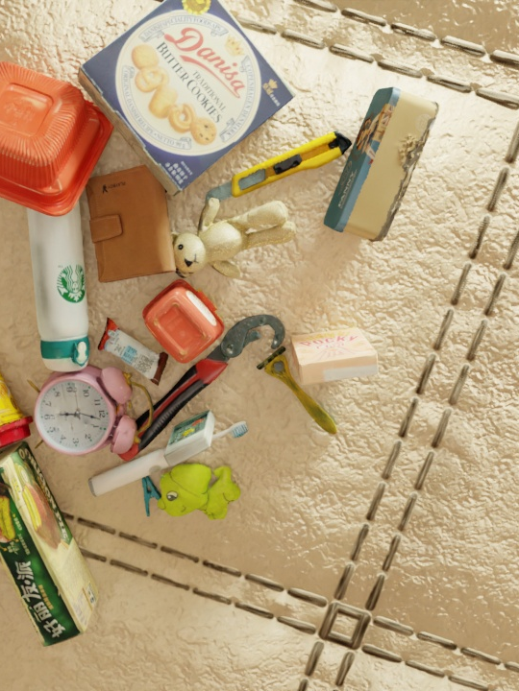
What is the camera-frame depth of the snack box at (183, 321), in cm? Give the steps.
Opposite edges: (160, 292), (208, 348)
Physical size across the view ≈ 9.1 cm
Size in pixels = √((208 − 160)² + (348 − 292)²) = 74 px
Focal length ≈ 880 px
Distance from the camera = focal length × physical size / size in pixels = 880 × 9.1 / 74 = 108.2 cm
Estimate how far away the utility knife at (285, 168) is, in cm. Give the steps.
Opposite edges: (206, 197), (346, 137)
Physical size across the view ≈ 18.4 cm
Size in pixels = √((346 − 206)² + (197 − 137)²) = 152 px
Distance from the camera = focal length × physical size / size in pixels = 880 × 18.4 / 152 = 106.5 cm
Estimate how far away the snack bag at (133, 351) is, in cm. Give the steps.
Opposite edges: (103, 333), (164, 369)
Physical size across the view ≈ 8.9 cm
Size in pixels = √((164 − 103)² + (369 − 333)²) = 71 px
Distance from the camera = focal length × physical size / size in pixels = 880 × 8.9 / 71 = 110.3 cm
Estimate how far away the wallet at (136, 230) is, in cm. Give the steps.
Opposite edges: (120, 170), (138, 276)
Physical size across the view ≈ 13.1 cm
Size in pixels = √((138 − 120)² + (276 − 170)²) = 108 px
Distance from the camera = focal length × physical size / size in pixels = 880 × 13.1 / 108 = 106.7 cm
